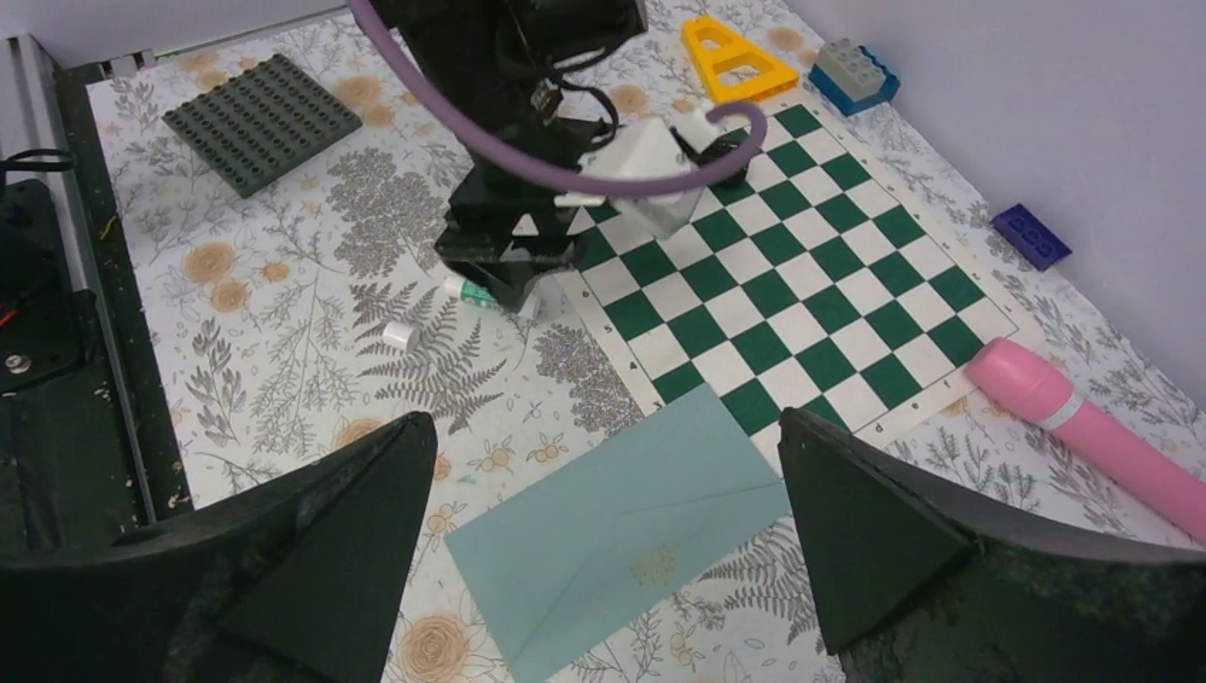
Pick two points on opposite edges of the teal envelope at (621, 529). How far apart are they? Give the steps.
Real span ≈ 21.7 cm
Edges: (483, 615), (754, 448)
Span in pixels = √((754 − 483)² + (615 − 448)²) = 318 px
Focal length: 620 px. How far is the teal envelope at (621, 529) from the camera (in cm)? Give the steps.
Distance = focal length × real span ÷ span in pixels = 620 × 21.7 ÷ 318 = 42.3 cm
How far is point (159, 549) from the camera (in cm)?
6.8
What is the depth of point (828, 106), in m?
0.619
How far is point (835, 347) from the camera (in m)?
0.491
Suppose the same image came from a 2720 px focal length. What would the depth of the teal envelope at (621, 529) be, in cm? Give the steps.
Distance = focal length × real span ÷ span in pixels = 2720 × 21.7 ÷ 318 = 185.6 cm
